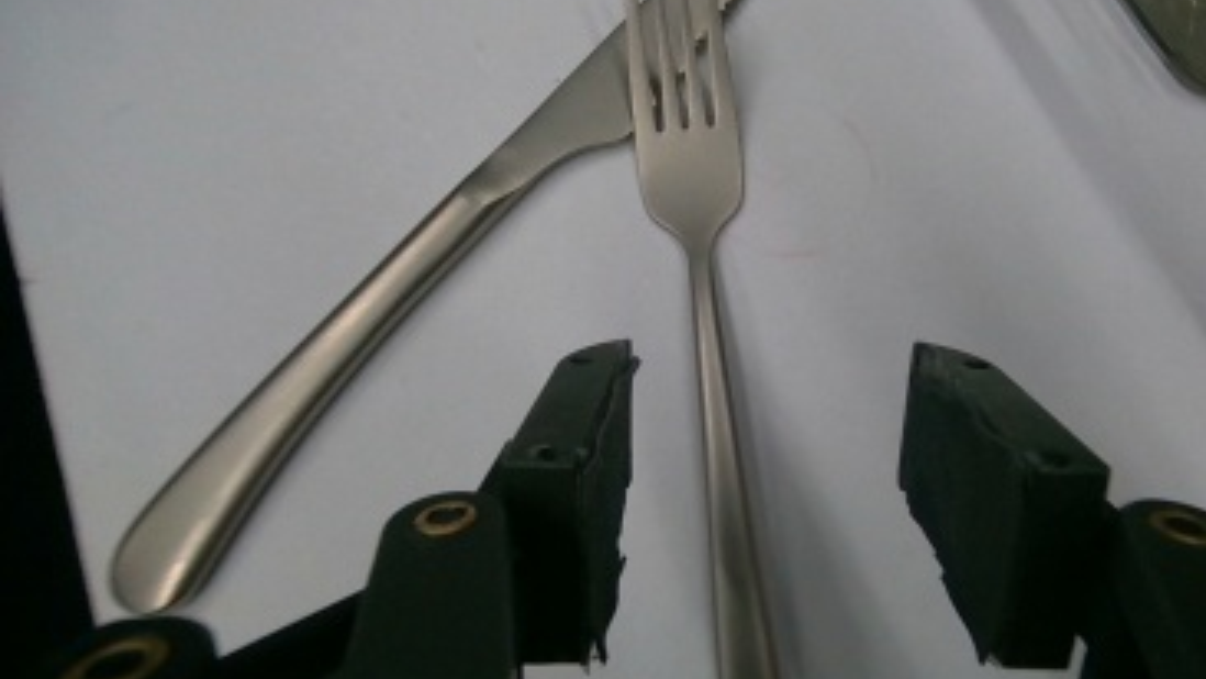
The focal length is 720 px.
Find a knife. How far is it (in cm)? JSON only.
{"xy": [410, 295], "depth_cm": 15.2}
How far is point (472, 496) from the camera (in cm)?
7.0
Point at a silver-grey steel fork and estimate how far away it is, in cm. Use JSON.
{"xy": [693, 196], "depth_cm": 15.9}
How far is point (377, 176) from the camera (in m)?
0.165
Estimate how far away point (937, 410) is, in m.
0.089
